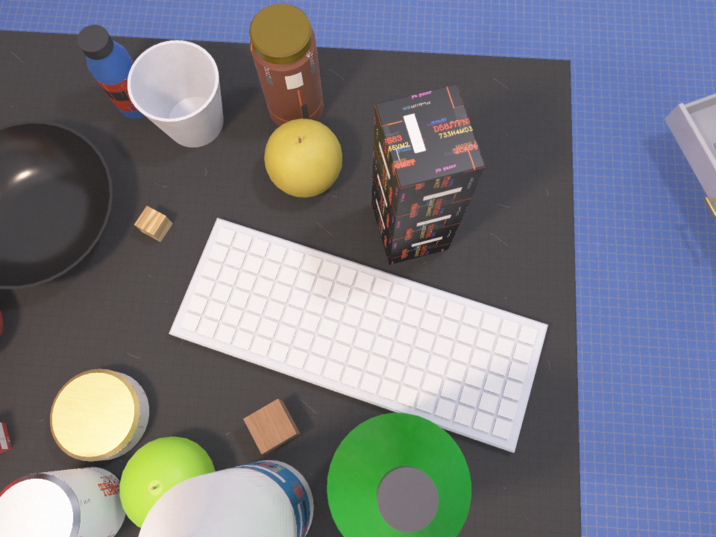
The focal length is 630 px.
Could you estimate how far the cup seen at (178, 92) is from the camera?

In camera coordinates, the cup seen at (178, 92) has a depth of 0.694 metres.

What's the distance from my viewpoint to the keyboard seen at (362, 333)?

The distance between the lens and the keyboard seen at (362, 333) is 0.623 metres.

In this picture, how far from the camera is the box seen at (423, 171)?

The z-distance from the camera to the box seen at (423, 171) is 0.457 metres.

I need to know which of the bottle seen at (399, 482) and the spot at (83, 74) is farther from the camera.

Checking the bottle seen at (399, 482) against the spot at (83, 74), the farther from the camera turns out to be the spot at (83, 74).

